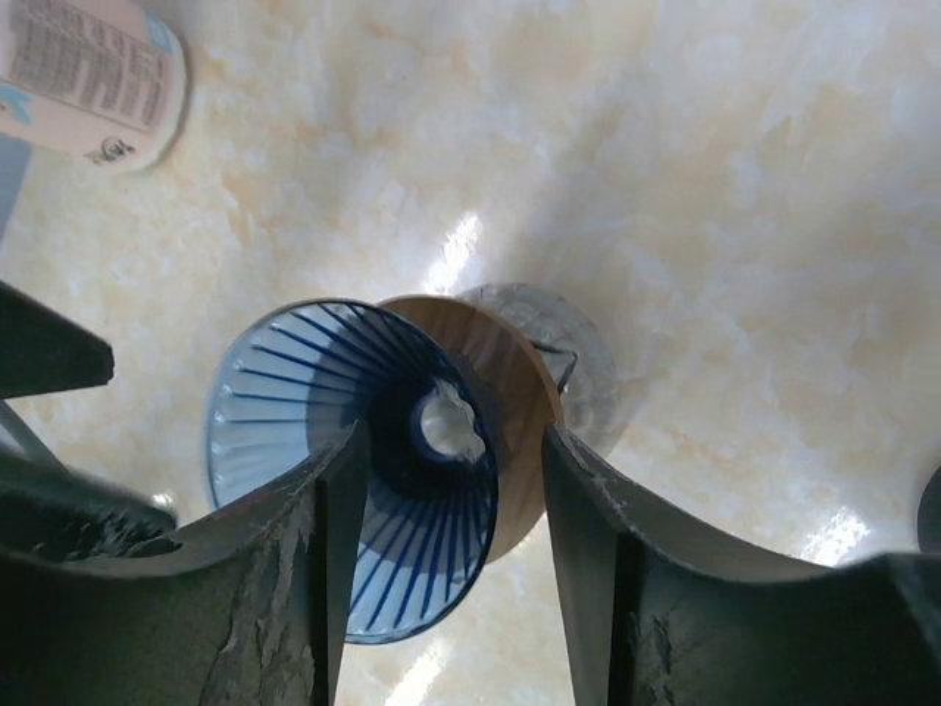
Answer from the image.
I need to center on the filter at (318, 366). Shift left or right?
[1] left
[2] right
1
